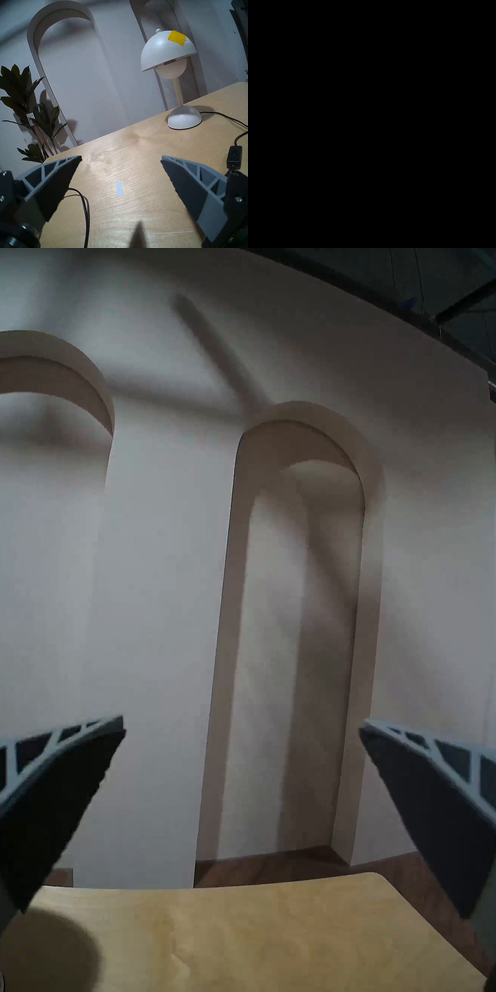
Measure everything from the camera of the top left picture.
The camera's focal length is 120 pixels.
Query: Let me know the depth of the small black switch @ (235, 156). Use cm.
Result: 20.1 centimeters
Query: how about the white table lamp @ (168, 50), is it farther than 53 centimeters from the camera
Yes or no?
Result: No
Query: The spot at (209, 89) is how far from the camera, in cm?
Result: 198.4 centimeters
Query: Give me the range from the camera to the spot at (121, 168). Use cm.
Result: 33.5 centimeters
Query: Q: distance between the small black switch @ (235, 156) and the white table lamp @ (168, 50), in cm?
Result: 29.3 centimeters
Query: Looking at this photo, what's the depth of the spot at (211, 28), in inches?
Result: 68.4 inches
